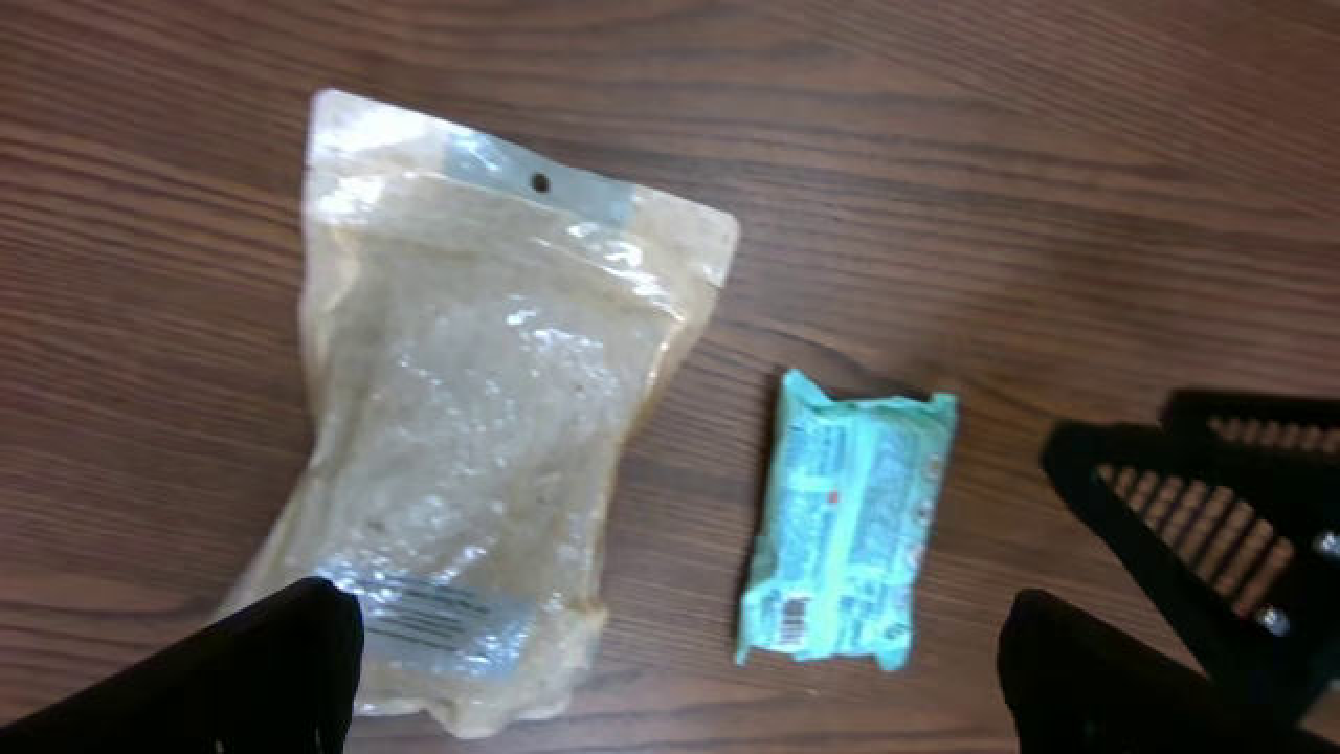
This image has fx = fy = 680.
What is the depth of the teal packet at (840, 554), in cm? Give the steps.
Actual size ≈ 11.7 cm
Edges: (821, 658), (869, 399)
Size in the image = √((869 − 821)² + (658 − 399)²) = 263 px
Distance from the camera = focal length × actual size ÷ size in the image = 680 × 11.7 ÷ 263 = 30.3 cm
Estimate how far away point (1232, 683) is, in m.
0.15
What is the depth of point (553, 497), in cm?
25.2
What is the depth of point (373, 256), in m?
0.24
